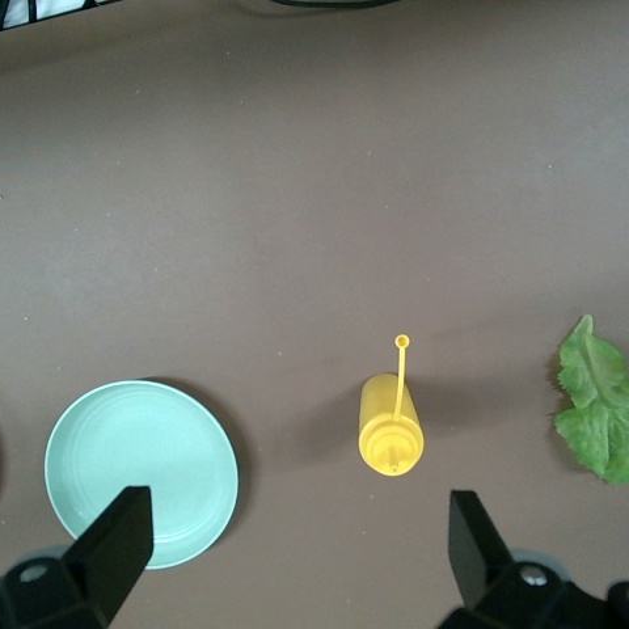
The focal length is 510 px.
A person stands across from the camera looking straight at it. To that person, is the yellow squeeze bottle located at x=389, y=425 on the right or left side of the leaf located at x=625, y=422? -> right
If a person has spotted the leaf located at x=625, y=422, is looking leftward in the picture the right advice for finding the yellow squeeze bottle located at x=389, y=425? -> yes
